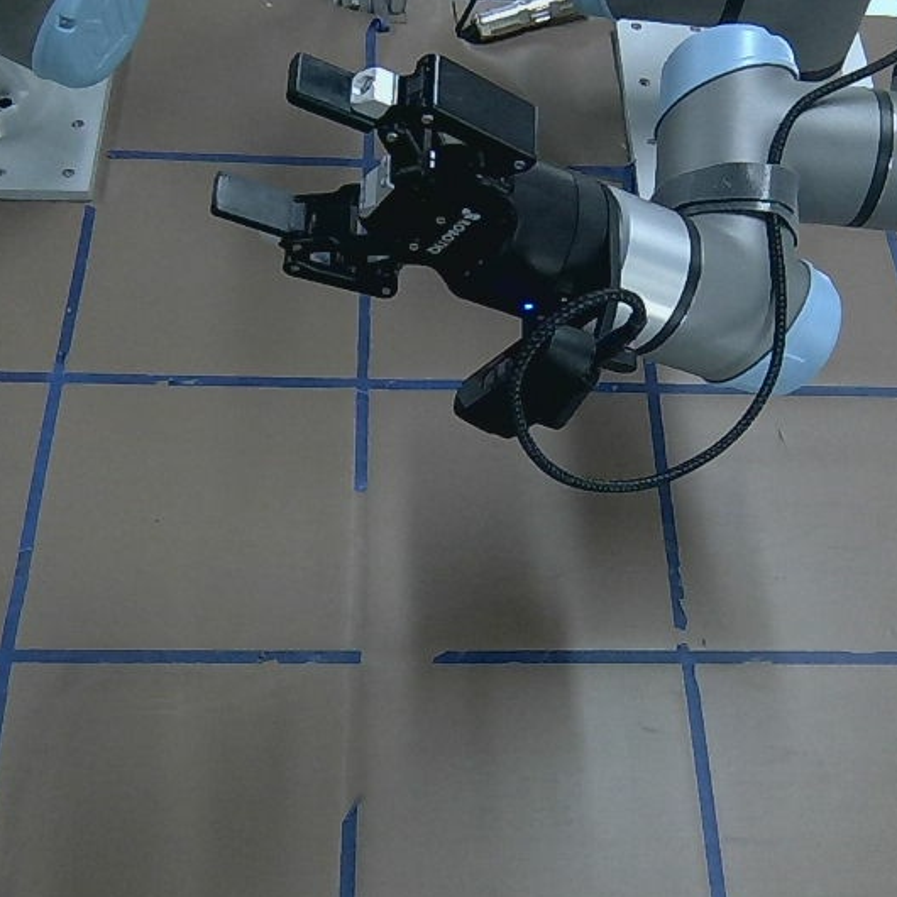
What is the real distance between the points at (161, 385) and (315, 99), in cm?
51.9
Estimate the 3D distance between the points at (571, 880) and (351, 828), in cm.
15.1
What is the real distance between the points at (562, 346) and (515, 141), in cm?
8.8
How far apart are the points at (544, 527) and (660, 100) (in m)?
0.363
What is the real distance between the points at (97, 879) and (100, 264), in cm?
52.2
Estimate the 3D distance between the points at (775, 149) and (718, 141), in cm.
3.1
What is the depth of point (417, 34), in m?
1.174
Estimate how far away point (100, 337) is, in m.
0.984
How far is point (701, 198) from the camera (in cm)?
61.0
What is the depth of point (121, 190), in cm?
105.9
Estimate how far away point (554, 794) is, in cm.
80.5
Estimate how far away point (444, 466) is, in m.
0.935
